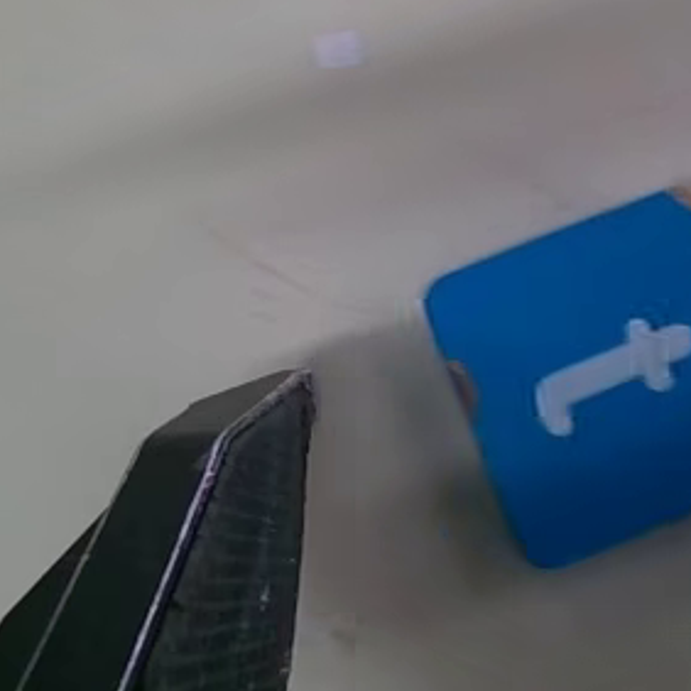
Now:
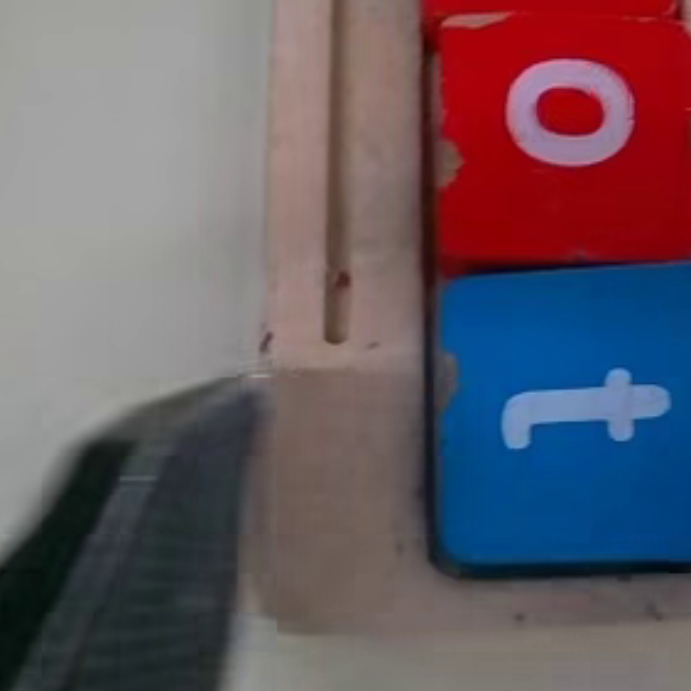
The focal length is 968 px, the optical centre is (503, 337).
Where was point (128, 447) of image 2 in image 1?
on the gripper
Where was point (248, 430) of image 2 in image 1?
on the gripper
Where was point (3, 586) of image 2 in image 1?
on the gripper
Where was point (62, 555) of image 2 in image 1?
on the gripper
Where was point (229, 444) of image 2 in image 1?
on the gripper
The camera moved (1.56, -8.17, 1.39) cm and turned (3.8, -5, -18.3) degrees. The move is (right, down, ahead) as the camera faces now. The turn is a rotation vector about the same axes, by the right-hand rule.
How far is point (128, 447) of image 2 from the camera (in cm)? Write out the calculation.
Match in image 1: it moves with the camera, so can't triangulate
Depth by eye ≈ 7.3 cm
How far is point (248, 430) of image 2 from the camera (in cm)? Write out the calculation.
Match in image 1: it moves with the camera, so can't triangulate
Depth by eye ≈ 9.4 cm
